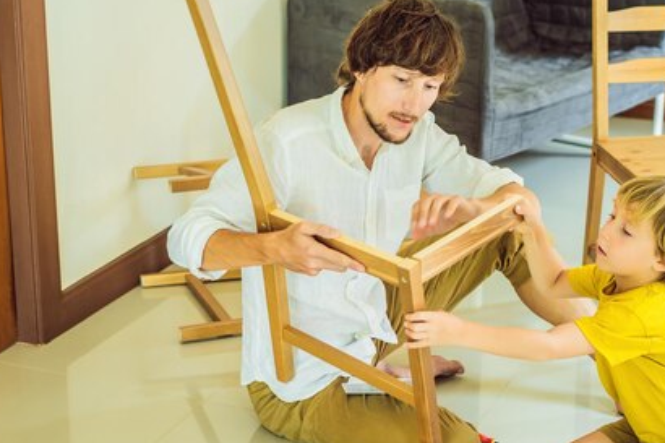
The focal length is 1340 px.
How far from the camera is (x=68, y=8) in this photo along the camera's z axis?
319 cm

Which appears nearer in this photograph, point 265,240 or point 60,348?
point 265,240

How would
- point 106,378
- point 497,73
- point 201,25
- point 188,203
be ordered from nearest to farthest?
point 201,25
point 106,378
point 188,203
point 497,73

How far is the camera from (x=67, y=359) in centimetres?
316

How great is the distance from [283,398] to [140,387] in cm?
46

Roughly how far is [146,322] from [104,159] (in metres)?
0.43

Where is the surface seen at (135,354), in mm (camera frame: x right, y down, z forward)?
(-470, 317, 3201)

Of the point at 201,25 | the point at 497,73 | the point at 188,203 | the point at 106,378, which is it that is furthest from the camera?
the point at 497,73

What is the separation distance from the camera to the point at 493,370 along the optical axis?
3155 mm

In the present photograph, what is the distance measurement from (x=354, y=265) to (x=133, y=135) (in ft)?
4.59

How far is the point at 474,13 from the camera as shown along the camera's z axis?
388 cm

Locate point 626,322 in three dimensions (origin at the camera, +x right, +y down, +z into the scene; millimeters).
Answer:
(536, 183, 2432)

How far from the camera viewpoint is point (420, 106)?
97.2 inches

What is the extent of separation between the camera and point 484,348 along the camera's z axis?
7.79 ft

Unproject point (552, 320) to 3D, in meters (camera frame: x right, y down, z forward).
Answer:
(0.51, 0.23, 3.08)

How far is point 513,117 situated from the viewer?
163 inches

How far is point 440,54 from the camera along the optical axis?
2419 millimetres

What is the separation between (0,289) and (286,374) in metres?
0.89

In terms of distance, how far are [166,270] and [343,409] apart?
3.96ft

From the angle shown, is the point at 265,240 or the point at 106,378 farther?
the point at 106,378

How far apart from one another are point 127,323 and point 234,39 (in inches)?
40.5

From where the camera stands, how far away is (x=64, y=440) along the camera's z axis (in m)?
2.80

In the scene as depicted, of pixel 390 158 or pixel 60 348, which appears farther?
pixel 60 348
